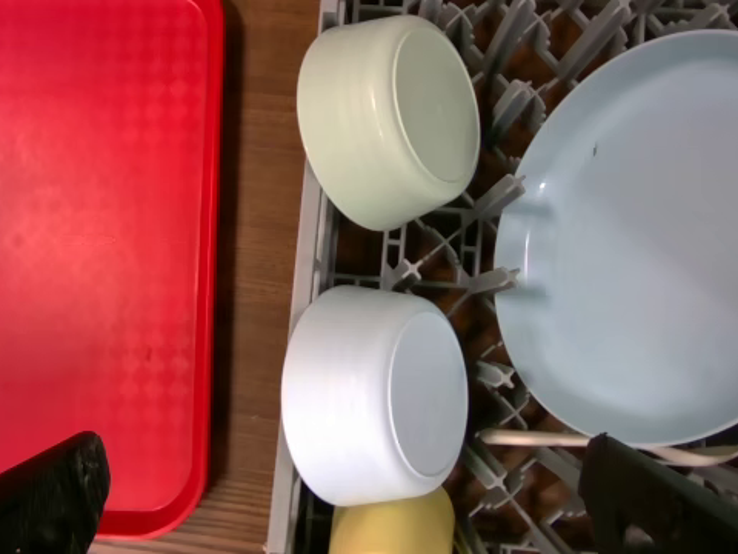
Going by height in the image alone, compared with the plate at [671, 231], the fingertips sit lower.
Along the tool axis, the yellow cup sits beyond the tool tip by 108 mm.
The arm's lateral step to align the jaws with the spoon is 129 mm right.
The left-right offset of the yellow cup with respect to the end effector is 21 mm right.
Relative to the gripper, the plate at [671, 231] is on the right.
